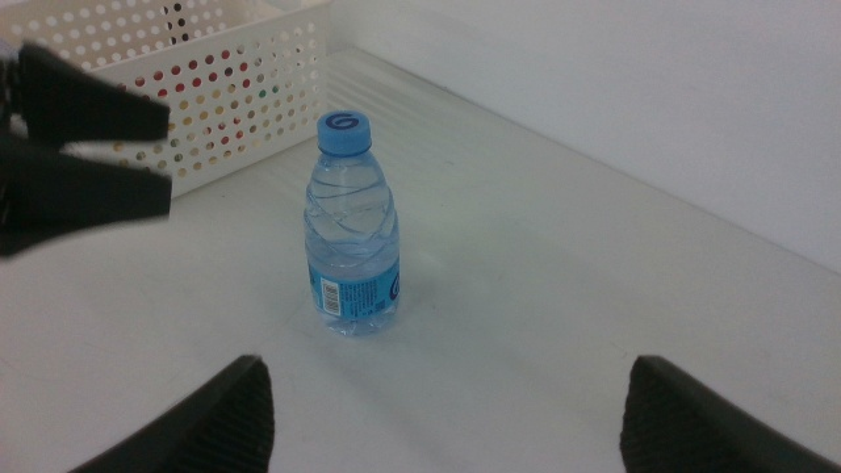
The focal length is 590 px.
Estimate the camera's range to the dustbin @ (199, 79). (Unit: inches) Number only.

19.8

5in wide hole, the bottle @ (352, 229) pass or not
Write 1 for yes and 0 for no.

1

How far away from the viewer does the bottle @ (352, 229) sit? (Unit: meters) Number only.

0.373

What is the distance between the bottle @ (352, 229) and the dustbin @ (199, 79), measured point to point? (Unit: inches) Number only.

9.1

